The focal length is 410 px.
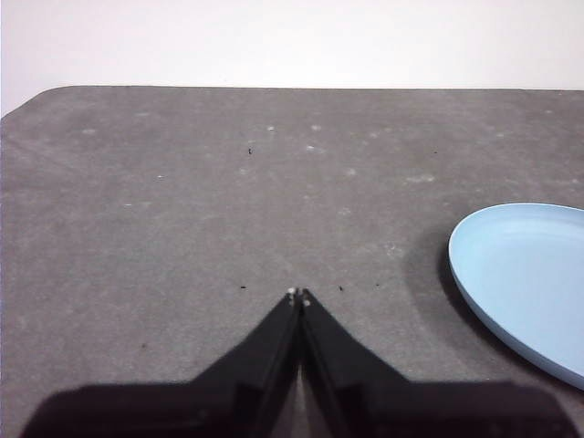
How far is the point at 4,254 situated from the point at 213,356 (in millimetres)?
200

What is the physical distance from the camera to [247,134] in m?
0.56

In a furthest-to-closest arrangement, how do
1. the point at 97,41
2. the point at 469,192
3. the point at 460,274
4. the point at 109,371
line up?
the point at 97,41, the point at 469,192, the point at 460,274, the point at 109,371

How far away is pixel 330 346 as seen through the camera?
92 mm

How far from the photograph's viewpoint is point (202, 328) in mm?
271

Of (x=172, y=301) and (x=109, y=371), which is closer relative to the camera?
(x=109, y=371)

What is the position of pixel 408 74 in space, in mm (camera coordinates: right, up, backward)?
(200, 267, -764)

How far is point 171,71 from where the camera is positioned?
0.72 m

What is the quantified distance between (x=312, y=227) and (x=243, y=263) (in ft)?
0.26

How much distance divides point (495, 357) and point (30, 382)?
0.28 m

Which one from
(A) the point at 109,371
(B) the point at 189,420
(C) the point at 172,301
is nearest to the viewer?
(B) the point at 189,420

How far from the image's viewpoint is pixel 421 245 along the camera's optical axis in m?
0.36

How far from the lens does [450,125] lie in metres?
0.62

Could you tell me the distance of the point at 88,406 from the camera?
5.4 cm

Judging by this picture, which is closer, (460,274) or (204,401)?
(204,401)

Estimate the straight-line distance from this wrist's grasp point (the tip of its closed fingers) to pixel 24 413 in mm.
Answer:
185

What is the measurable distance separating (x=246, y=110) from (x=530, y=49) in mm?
540

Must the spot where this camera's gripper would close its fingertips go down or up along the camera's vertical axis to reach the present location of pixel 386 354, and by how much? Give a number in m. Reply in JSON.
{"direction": "down", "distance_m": 0.058}

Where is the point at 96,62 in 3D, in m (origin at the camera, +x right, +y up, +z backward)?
(-0.340, 0.264, -0.699)

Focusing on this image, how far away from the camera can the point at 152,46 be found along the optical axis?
2.279 ft

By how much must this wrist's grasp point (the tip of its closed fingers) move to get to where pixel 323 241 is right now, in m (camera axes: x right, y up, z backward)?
(0.021, 0.008, -0.226)

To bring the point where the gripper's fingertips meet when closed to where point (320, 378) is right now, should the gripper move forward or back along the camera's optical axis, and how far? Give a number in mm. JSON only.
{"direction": "back", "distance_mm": 47}

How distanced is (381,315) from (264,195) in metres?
0.18

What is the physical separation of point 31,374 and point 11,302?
70 millimetres

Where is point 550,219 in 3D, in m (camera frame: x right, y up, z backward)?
(0.226, 0.000, -0.375)

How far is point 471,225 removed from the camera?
0.35 meters
